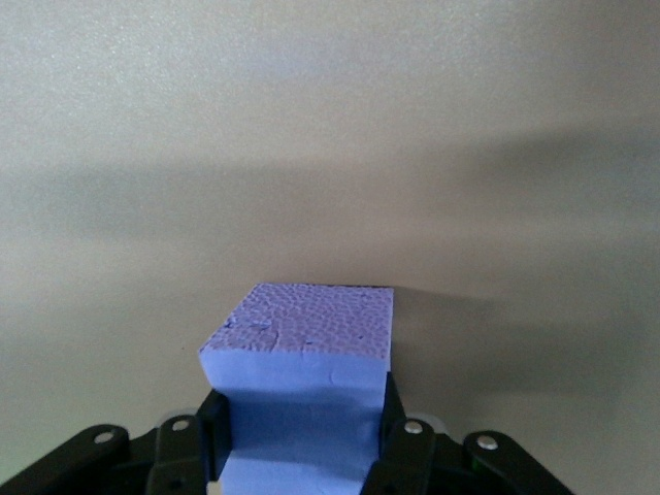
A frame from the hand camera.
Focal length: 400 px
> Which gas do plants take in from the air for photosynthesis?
Carbon dioxide
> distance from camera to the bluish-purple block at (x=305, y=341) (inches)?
about 5.1 in
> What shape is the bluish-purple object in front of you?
It is a rectangular block with flat faces and straight edges.
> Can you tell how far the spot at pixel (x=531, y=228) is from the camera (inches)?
about 6.2 in
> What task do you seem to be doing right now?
Grasping a block
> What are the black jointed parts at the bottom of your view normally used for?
Gripping and holding objects
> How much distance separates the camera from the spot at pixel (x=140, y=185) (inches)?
about 6.6 in
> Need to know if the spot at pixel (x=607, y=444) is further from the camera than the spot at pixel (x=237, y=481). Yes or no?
yes
